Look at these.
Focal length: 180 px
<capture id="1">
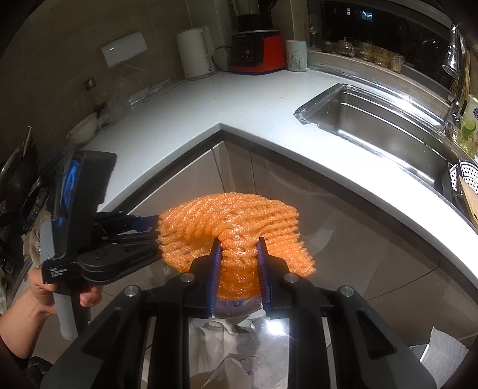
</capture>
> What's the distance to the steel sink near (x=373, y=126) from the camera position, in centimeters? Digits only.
50.0
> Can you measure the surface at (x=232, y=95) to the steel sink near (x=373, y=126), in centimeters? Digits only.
50.8
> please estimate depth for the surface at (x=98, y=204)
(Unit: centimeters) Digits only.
10.8
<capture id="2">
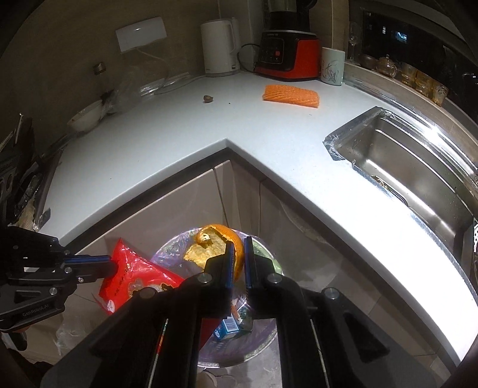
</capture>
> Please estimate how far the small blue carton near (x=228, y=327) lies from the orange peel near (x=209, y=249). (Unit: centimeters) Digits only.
34.8
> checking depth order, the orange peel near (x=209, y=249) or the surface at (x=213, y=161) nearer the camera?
orange peel near (x=209, y=249)
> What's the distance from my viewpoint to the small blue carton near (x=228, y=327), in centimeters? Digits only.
35.6
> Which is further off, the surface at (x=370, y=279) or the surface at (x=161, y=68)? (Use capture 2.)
surface at (x=161, y=68)
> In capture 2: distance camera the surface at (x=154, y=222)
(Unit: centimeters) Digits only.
31.4
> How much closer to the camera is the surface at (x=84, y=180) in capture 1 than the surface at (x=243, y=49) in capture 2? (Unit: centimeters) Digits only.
47.9
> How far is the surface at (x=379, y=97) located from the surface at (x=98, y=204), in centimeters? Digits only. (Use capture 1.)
75.7
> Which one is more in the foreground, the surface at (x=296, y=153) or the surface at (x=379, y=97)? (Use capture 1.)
surface at (x=296, y=153)
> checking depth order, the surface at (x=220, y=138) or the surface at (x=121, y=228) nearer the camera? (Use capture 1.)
surface at (x=121, y=228)
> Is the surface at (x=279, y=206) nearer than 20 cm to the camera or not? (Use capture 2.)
no
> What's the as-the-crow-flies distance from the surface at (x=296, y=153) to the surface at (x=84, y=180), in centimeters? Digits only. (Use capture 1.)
27.4
